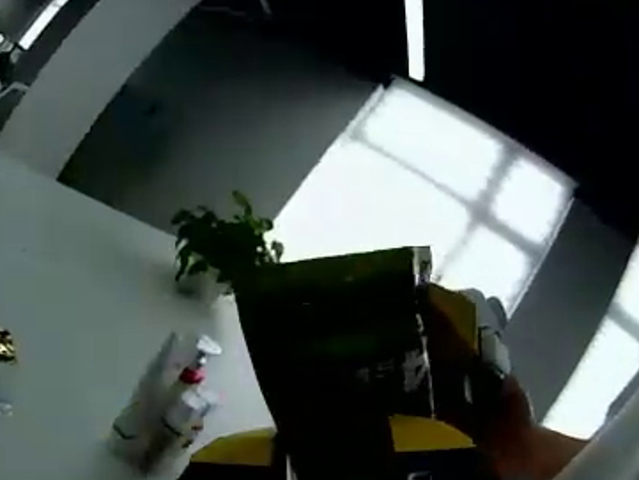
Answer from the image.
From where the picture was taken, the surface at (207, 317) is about 1.049 m away.
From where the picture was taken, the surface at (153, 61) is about 3.411 m away.
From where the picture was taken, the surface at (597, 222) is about 2.229 m away.
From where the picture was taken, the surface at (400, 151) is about 2.753 m away.
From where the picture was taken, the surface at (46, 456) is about 0.249 m away.
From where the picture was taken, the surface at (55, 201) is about 0.907 m away.
